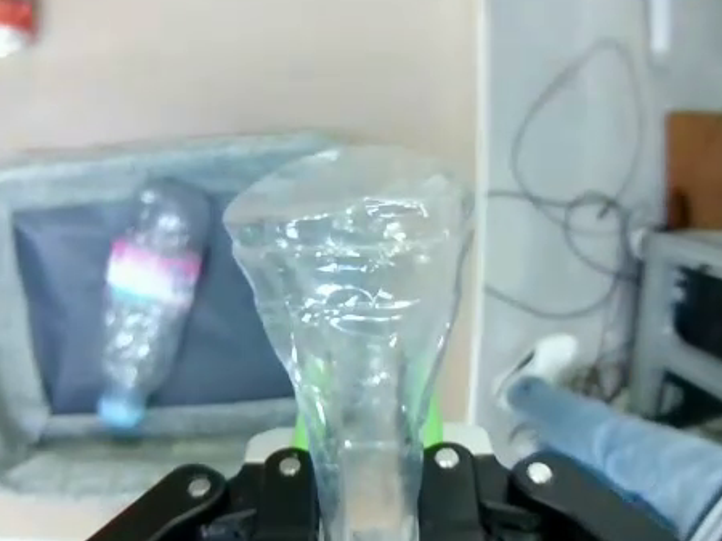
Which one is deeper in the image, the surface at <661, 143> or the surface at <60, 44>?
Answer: Looking at the surface at <60, 44> and the surface at <661, 143>, the one further back is the surface at <661, 143>.
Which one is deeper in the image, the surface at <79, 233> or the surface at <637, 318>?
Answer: Looking at the surface at <637, 318> and the surface at <79, 233>, the one further back is the surface at <637, 318>.
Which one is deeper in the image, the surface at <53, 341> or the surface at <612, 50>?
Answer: Looking at the surface at <612, 50> and the surface at <53, 341>, the one further back is the surface at <612, 50>.
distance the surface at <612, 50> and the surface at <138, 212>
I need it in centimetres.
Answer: From the surface at <612, 50> to the surface at <138, 212> it is 139.5 cm.
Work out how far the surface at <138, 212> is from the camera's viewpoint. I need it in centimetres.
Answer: In this image, the depth of the surface at <138, 212> is roughly 38.1 cm.
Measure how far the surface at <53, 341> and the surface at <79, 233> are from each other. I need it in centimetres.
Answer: The segment joining the surface at <53, 341> and the surface at <79, 233> has a length of 8.4 cm.
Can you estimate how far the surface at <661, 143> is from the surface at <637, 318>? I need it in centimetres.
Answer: From the surface at <637, 318> to the surface at <661, 143> it is 49.1 cm.
